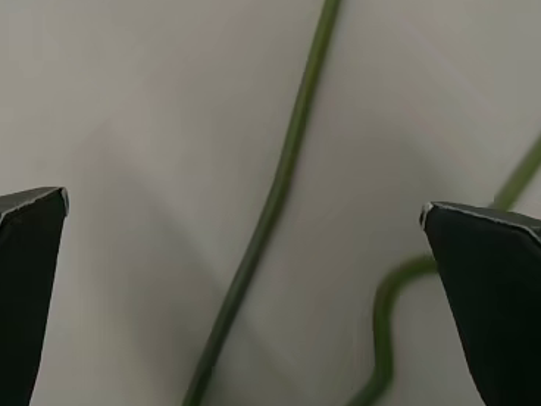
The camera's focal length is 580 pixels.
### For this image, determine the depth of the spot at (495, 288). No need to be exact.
3 in.

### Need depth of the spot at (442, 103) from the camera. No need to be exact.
6 in.

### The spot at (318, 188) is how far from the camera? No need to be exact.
6 in.

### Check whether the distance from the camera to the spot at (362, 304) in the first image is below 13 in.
Yes.

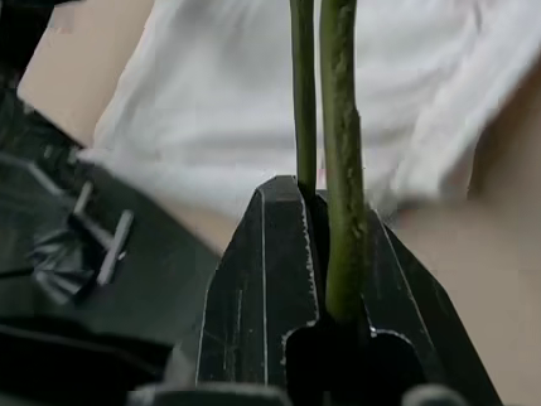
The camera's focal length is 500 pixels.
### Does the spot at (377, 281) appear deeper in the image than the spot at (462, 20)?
No.

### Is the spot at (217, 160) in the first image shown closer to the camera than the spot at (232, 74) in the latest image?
Yes.

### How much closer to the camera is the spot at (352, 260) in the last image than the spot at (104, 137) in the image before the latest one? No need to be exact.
3 in.

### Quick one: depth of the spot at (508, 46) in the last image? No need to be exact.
7 in.

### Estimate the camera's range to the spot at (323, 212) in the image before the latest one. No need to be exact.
6 in.

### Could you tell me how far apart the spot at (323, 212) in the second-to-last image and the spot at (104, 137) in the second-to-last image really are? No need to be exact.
2 in.

